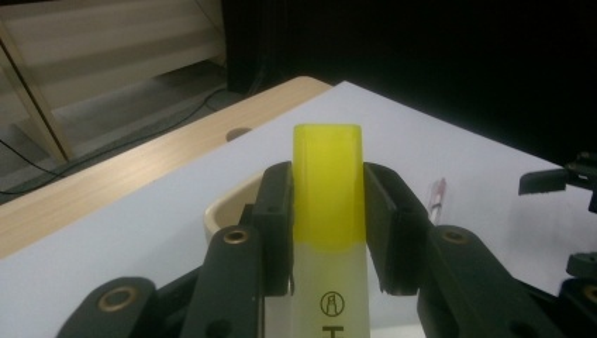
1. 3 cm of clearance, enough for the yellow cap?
Yes
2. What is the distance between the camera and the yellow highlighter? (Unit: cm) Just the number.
8.2
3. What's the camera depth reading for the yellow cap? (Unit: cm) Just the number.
8.8
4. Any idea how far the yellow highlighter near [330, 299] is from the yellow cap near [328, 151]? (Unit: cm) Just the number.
4.0
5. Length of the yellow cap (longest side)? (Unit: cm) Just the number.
3.5
